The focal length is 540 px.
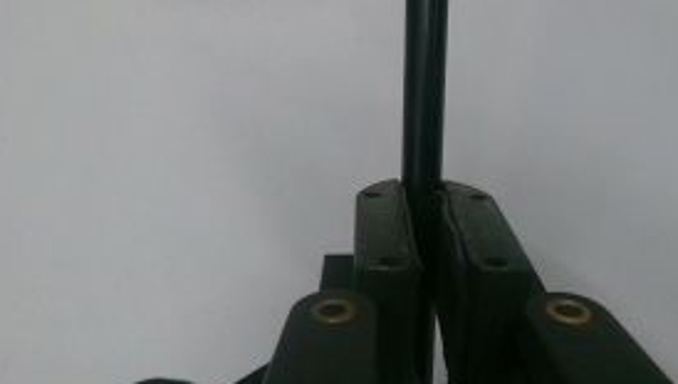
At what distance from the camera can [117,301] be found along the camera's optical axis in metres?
0.15

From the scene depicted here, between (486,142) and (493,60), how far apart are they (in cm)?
3.0

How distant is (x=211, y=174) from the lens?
0.16 metres

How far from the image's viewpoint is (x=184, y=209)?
0.16 m

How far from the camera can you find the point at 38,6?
8.15 inches

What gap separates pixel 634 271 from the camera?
13.0 centimetres

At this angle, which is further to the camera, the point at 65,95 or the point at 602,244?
the point at 65,95

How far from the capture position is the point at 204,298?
144 millimetres

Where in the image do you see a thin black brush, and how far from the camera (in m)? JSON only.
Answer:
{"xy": [424, 55], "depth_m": 0.082}

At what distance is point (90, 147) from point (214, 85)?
0.04 metres

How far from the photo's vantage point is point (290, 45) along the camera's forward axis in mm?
181

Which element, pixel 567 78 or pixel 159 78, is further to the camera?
pixel 159 78

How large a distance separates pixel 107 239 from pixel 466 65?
118 millimetres

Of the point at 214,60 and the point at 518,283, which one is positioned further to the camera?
the point at 214,60

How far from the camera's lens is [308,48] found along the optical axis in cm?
18.0

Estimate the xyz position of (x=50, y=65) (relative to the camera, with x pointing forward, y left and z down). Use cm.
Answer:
(19.2, 9.8, -4.3)

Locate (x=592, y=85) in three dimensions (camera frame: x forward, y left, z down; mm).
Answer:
(158, -76, -32)

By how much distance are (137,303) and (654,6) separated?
18.1cm
